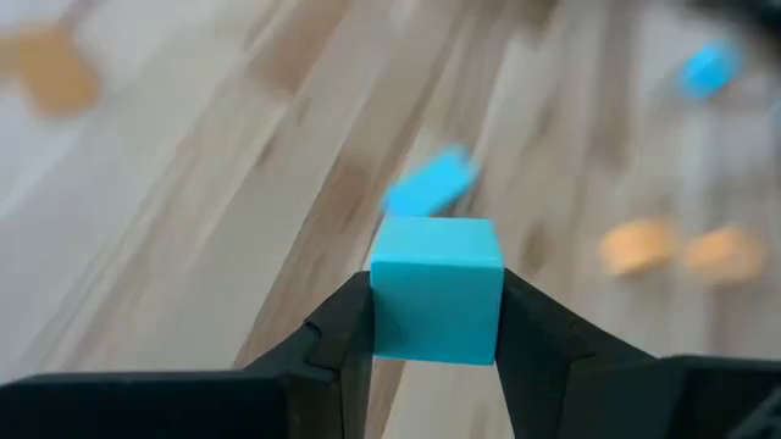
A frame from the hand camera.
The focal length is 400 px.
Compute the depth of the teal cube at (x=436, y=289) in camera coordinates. roughly 9.3 centimeters
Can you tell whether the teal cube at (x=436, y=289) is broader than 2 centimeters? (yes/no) yes
